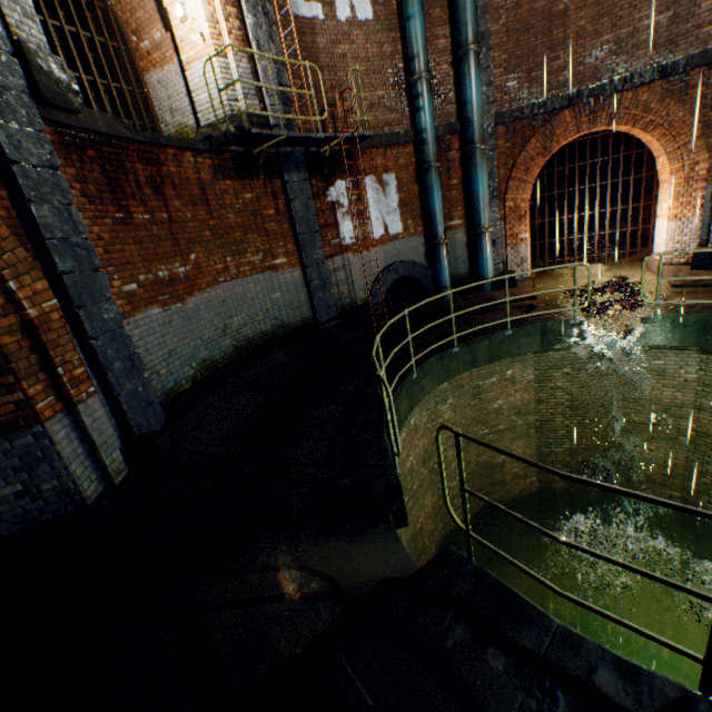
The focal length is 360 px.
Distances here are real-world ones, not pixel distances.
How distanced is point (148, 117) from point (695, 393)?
46.5ft

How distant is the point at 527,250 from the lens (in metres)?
10.8

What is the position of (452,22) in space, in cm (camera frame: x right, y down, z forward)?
(244, -845, 903)

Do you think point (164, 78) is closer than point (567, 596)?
No

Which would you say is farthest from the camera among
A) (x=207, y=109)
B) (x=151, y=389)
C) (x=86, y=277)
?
(x=207, y=109)

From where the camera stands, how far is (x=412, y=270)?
10539 mm

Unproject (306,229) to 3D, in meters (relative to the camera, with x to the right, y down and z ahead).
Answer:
(-1.21, -3.09, 8.70)

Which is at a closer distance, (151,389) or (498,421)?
(151,389)

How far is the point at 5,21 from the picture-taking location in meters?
3.96

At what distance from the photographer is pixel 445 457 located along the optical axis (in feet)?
28.4

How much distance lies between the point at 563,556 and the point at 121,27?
58.9 ft

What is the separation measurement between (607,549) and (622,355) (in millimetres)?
5943

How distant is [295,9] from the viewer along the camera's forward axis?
795 centimetres

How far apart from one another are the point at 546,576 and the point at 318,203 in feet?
42.5

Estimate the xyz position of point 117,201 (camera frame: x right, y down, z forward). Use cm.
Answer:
(-352, -228, 526)

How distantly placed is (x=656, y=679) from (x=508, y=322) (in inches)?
264

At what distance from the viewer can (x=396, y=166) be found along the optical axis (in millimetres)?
9812

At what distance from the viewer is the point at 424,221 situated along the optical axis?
10445 mm

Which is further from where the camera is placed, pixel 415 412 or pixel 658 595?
pixel 658 595

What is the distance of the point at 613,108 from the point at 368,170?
6.23 metres

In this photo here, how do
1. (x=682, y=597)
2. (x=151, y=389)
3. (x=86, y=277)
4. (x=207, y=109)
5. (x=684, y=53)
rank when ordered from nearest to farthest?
(x=86, y=277) → (x=151, y=389) → (x=207, y=109) → (x=684, y=53) → (x=682, y=597)

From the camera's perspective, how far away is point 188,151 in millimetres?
6555

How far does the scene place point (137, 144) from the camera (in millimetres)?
5676
